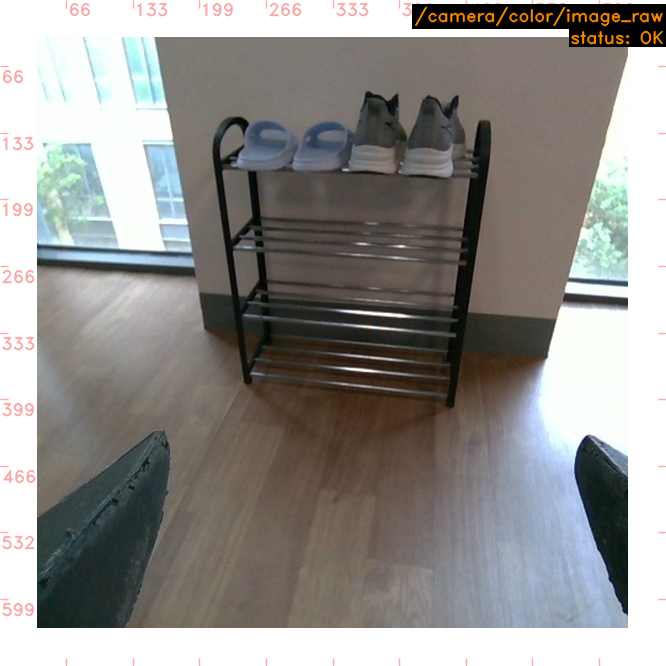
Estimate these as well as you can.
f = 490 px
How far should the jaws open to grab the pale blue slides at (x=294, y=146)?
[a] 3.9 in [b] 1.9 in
a
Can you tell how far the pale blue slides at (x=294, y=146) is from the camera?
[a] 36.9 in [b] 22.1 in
a
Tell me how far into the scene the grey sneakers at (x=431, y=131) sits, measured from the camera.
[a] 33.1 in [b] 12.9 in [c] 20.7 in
a
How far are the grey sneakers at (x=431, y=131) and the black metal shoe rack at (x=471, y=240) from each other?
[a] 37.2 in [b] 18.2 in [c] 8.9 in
c
